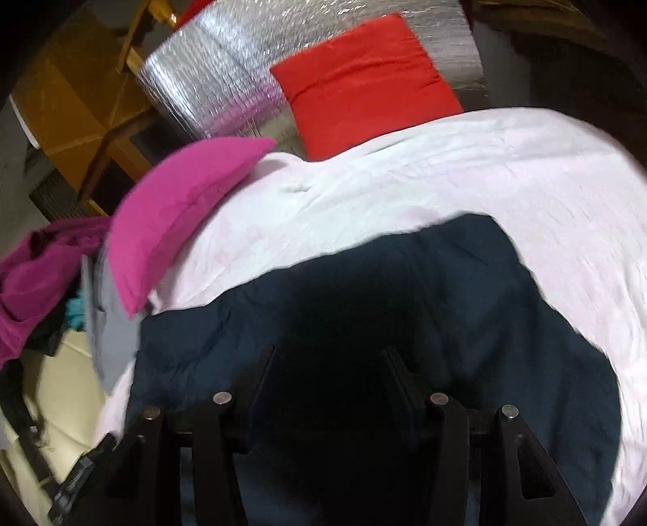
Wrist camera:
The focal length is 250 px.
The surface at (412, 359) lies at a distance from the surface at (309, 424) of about 2.7 in.
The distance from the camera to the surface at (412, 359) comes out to 4.8 in.
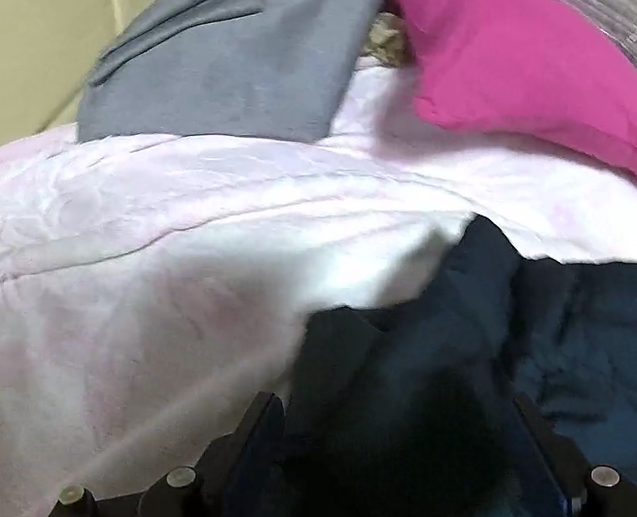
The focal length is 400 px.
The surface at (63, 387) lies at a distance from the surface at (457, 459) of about 7.3 in.
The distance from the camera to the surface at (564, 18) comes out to 11.8 in.
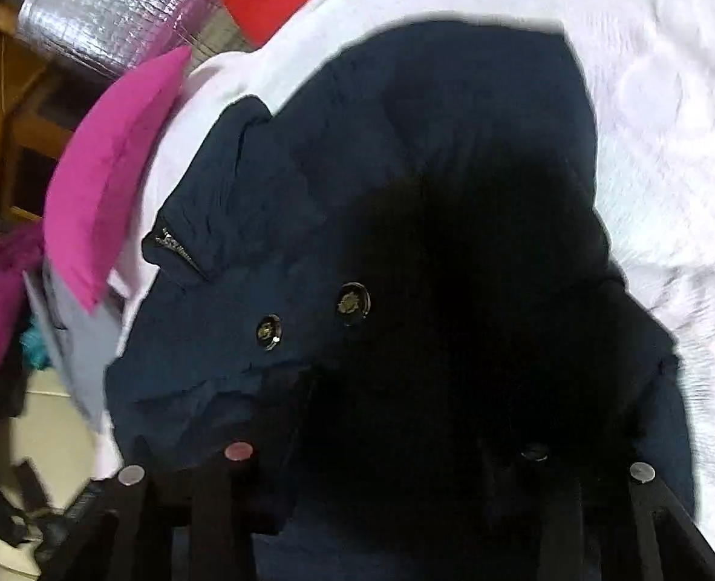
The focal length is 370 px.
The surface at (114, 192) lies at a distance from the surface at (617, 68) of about 21.3 in.
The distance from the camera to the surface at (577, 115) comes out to 4.2 in.
